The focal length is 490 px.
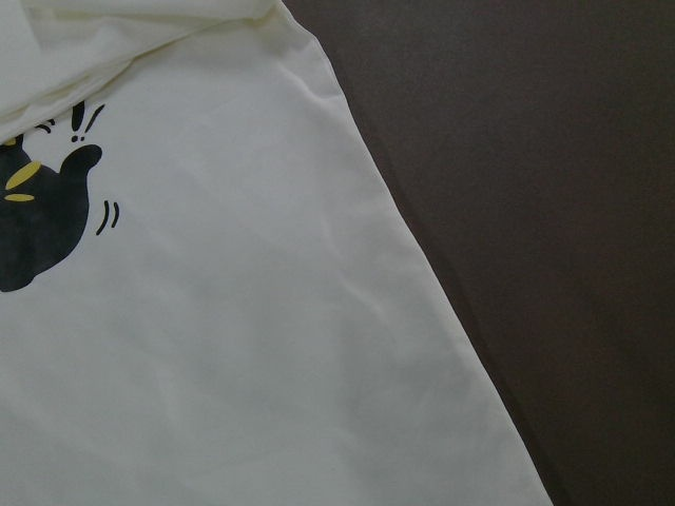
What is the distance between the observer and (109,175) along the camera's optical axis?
0.294 m

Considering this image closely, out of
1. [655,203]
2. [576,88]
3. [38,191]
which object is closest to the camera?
[655,203]

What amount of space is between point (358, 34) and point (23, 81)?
0.228 m

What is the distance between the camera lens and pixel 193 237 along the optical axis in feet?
0.879

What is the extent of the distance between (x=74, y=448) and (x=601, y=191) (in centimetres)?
28.8

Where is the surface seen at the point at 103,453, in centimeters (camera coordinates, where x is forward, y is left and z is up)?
(24.5, 11.8, -10.2)

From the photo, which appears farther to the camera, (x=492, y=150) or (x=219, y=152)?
(x=219, y=152)

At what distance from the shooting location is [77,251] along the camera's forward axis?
0.930 feet

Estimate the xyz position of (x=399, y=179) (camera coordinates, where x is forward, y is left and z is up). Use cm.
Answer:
(25.1, -3.1, 3.7)

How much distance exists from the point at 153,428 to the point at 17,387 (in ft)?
0.291

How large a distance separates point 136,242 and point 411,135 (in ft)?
0.537

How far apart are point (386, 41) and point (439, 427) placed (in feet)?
0.677

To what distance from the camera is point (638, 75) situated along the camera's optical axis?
0.236 meters

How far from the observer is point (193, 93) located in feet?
0.971

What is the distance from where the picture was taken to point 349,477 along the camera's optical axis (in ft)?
0.707

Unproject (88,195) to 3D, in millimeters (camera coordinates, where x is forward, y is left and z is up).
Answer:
(293, 151, 34)

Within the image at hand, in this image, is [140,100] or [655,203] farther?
[140,100]

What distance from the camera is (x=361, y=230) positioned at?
24.6cm

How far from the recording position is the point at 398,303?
0.759 ft

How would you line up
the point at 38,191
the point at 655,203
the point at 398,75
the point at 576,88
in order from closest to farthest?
the point at 655,203 < the point at 576,88 < the point at 398,75 < the point at 38,191

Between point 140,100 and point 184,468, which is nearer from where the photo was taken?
point 184,468

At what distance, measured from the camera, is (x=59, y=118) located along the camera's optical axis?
1.047 ft
